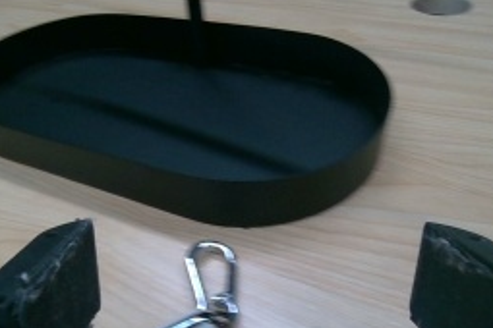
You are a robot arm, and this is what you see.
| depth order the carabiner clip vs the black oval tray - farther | the black oval tray |
